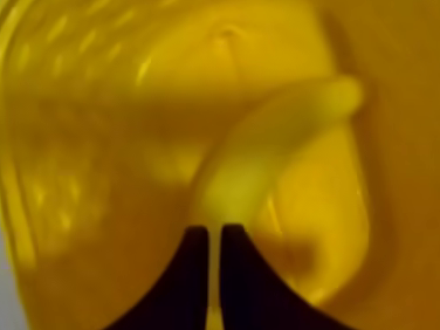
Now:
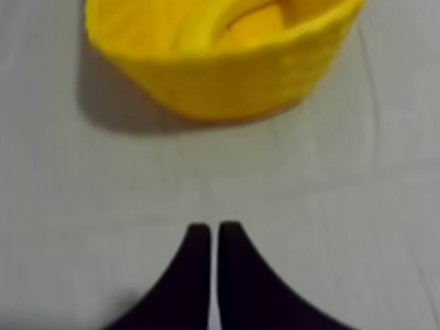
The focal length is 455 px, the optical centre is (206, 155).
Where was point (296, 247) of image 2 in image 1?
out of view
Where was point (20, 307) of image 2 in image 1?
out of view
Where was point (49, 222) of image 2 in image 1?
out of view
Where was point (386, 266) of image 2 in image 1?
out of view
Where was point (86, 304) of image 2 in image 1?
out of view
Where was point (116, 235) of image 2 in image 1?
out of view
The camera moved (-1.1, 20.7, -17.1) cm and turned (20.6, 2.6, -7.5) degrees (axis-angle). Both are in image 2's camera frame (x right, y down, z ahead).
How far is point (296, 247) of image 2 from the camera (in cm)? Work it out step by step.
Match in image 1: out of view, so can't triangulate
Estimated depth ≈ 32.8 cm
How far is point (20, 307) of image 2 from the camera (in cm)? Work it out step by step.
Match in image 1: out of view, so can't triangulate
Estimated depth ≈ 33.5 cm
